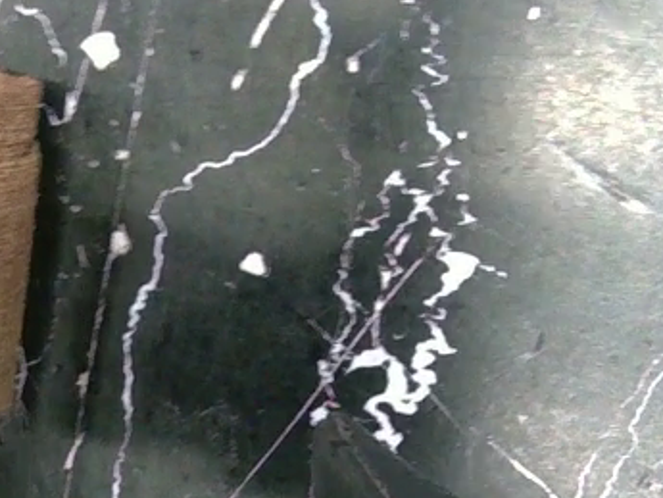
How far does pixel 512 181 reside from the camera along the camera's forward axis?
0.495ft

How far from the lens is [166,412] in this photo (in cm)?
16.5

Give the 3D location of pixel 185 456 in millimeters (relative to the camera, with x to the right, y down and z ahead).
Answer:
(-30, 43, 167)

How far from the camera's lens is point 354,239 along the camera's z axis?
0.155 meters

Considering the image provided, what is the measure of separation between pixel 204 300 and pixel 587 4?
0.083m

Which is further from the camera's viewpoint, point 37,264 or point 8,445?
point 37,264

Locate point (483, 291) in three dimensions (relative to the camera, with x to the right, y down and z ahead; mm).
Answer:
(26, 8, 155)

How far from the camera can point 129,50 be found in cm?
15.3

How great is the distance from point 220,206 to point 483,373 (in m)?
0.058

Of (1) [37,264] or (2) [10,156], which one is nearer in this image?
(2) [10,156]

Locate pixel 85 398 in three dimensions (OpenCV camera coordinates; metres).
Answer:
(-0.051, 0.031, 0.167)

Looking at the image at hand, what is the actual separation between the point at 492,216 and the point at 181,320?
61 millimetres

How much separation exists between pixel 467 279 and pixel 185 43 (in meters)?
0.066

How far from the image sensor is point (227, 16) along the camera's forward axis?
150mm

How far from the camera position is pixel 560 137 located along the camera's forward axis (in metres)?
0.149

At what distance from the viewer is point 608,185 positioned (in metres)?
0.150

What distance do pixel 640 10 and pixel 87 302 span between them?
110 millimetres

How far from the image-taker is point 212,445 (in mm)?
166

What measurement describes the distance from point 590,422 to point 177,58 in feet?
0.328

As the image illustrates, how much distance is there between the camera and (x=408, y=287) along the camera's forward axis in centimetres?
15.6
